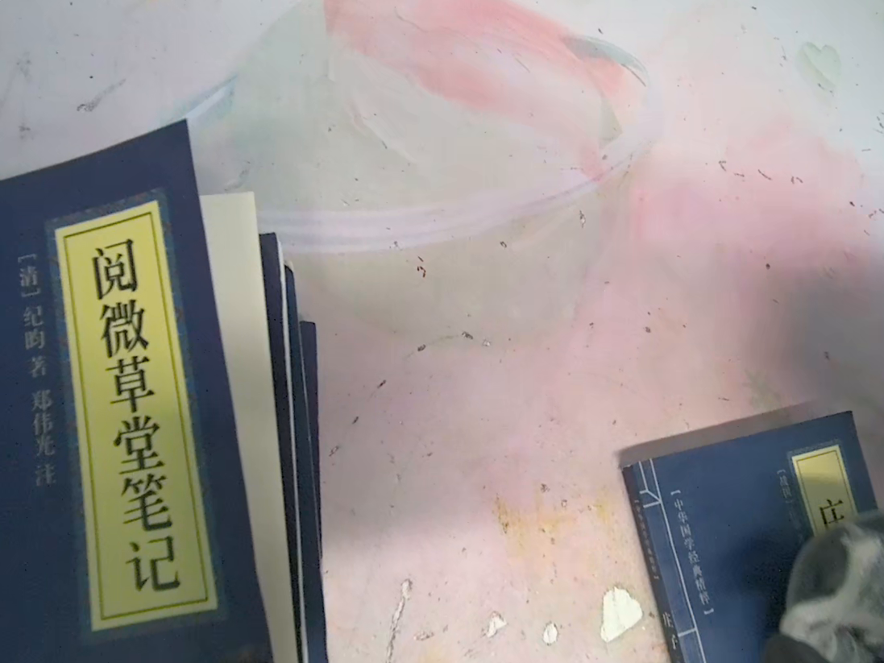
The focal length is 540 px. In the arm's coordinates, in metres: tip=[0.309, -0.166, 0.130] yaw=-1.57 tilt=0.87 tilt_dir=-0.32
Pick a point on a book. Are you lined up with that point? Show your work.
Book: at (736, 490)
Spot straight below the gripper: (408, 597)
Error right in the image ≈ 0.139 m
Error up in the image ≈ 0.038 m
Image right, in the arm's axes = (cos(yaw), sin(yaw)) = (cos(-1.57), sin(-1.57)) = (0.001, -1.000)
Image up, in the arm's axes = (-sin(yaw), cos(yaw)) = (1.000, 0.001)
Move = error right × image right + error up × image up = 0.139 × (0.001, -1.000) + 0.038 × (1.000, 0.001) = (0.038, -0.139) m
Goal = tip + move = (0.309, -0.166) + (0.038, -0.139) = (0.347, -0.305) m
Length of the move = √(0.038² + (-0.139)²) = 0.144 m
Lined up (within 0.02 m)? 0.144 ≥ 0.02, so no
